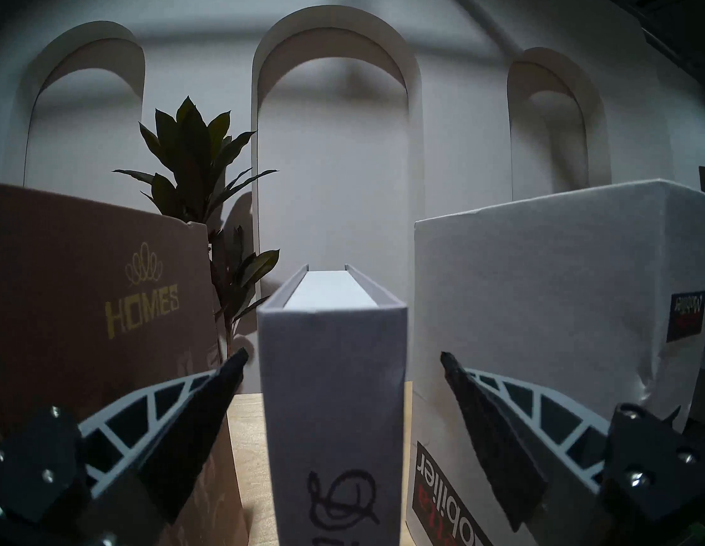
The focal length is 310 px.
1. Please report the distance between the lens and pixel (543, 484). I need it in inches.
~2.4 in
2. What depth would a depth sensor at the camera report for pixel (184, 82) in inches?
~48.4 in
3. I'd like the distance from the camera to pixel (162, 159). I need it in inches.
~39.4 in
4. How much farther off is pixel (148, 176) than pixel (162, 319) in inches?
~35.2 in
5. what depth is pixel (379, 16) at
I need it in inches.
~54.0 in
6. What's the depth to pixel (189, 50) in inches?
~48.1 in
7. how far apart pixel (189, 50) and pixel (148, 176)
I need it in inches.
~26.7 in
